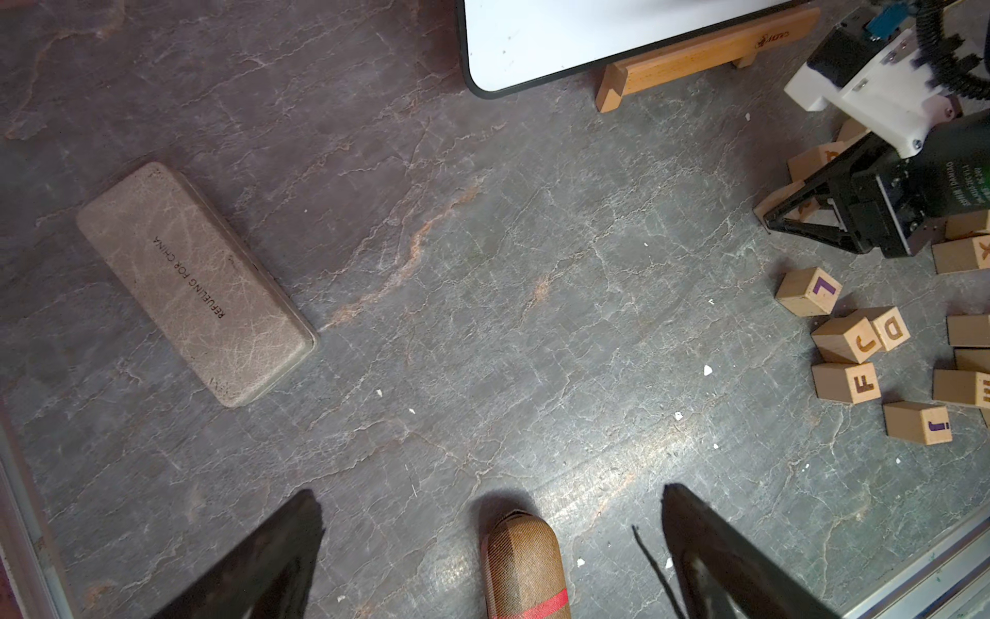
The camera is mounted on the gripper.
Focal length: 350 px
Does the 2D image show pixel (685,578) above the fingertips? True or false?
False.
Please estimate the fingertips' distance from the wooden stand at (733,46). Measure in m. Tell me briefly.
Approximately 0.373 m.
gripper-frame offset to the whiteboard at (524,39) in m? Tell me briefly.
Travel 0.022 m right, 0.132 m up and 0.221 m forward.
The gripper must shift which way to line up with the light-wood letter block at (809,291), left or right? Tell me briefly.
Right!
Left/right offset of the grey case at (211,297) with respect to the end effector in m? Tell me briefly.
Should be 0.189 m left.
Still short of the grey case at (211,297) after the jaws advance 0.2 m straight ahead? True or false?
false
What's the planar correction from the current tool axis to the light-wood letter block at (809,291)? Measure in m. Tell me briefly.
Move 0.281 m right and 0.038 m down.
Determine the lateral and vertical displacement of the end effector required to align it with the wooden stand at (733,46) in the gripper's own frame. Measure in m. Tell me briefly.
Move the gripper 0.200 m right and 0.138 m up.
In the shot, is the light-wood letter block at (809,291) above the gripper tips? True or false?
True.
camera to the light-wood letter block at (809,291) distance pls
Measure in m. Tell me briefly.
Maybe 0.306 m.
